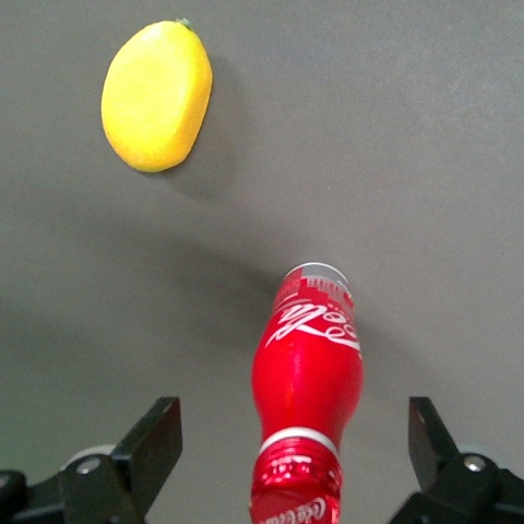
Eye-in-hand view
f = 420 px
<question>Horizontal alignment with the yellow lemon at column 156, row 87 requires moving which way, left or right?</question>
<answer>Going by the photo, left.</answer>
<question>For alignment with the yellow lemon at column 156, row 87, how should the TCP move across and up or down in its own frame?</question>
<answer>Move 2.8 in left and 5.2 in up.</answer>
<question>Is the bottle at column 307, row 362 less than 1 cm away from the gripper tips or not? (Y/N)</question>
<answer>N</answer>
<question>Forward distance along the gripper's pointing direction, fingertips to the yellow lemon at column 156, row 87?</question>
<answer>2.8 in in the pointing direction.</answer>
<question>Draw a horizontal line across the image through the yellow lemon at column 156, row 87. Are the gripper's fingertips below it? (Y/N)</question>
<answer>Y.</answer>
